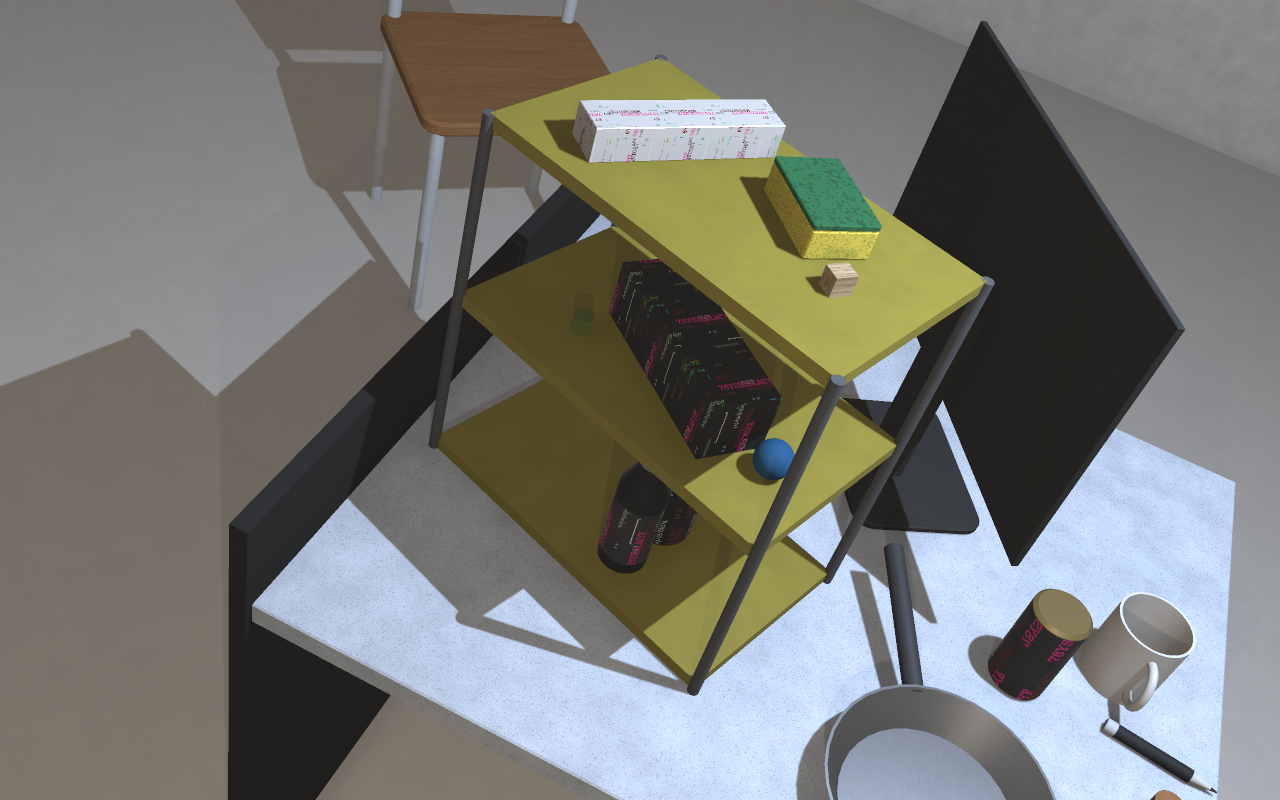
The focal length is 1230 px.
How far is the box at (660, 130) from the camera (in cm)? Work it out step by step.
Physical span: about 20.0 cm
Edge pixels: (573, 131), (783, 130)
Span in the image = sqrt((783 - 573)^2 + (131 - 130)^2) = 210 px
Depth = focal length * physical span / span in the image = 1230 * 20.0 / 210 = 117.1 cm
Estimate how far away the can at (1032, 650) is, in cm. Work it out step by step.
Physical span: about 13.2 cm
Edge pixels: (1001, 689), (1076, 598)
Span in the image = sqrt((1076 - 1001)^2 + (689 - 598)^2) = 118 px
Depth = focal length * physical span / span in the image = 1230 * 13.2 / 118 = 137.6 cm
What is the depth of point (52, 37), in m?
2.984
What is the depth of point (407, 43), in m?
2.447
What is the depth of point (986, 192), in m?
1.394
